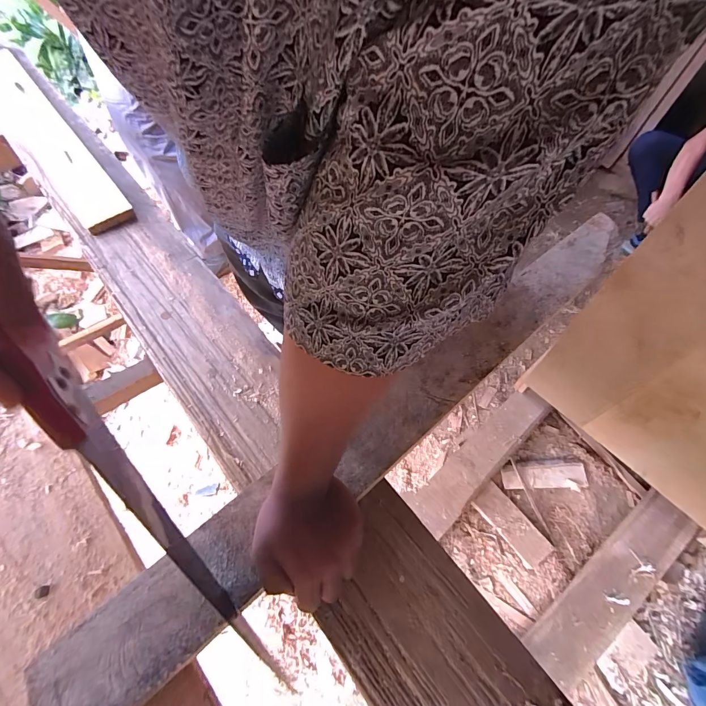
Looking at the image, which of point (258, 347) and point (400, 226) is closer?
point (400, 226)

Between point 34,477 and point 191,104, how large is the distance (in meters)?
0.474

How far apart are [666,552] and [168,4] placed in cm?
154.2

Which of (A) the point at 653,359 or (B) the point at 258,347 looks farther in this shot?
(A) the point at 653,359

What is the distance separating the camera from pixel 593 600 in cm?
100.4

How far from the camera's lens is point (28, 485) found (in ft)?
1.430

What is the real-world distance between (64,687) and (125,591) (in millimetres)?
77

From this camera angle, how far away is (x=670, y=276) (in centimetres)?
68.2

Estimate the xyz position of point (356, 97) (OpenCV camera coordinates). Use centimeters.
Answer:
(0.1, -9.6, 13.8)

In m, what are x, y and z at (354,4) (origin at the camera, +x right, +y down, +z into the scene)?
(0.001, -0.113, 0.118)

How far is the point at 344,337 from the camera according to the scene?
207 millimetres

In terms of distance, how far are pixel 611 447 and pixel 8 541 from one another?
129.4 cm

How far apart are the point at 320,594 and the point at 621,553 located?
3.580 ft

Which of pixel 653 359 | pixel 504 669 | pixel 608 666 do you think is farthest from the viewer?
pixel 608 666

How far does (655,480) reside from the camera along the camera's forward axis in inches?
38.96

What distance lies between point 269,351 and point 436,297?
1.341 feet

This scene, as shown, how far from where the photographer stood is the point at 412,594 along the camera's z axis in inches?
16.10

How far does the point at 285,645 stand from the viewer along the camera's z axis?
0.922 metres

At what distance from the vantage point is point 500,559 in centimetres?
107.1

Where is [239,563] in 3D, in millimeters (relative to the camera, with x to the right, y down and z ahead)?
(-116, 214, 373)

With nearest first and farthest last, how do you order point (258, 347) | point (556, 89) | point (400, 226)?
point (556, 89) → point (400, 226) → point (258, 347)

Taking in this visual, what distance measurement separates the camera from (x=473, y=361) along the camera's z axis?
53.2 cm

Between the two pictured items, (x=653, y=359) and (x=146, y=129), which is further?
(x=146, y=129)
